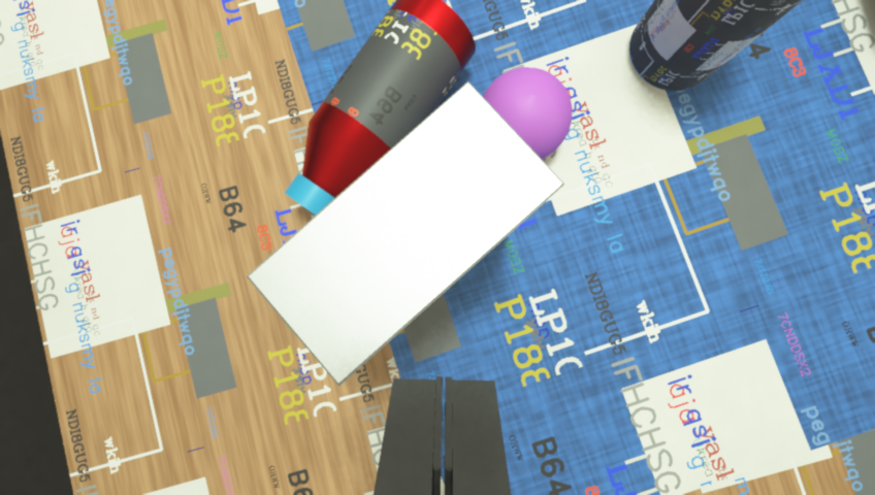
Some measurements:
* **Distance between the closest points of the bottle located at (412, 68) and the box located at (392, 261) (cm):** 2.7 cm
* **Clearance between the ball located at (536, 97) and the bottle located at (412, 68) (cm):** 1.9 cm
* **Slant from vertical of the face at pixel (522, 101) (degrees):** 79 deg
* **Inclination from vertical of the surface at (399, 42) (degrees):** 86 deg
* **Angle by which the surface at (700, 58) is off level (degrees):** 90 deg
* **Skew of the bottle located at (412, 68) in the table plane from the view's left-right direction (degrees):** 55 deg
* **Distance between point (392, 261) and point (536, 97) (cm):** 13.8 cm
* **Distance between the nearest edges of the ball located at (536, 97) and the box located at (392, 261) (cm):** 2.2 cm
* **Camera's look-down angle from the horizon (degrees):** 85 deg
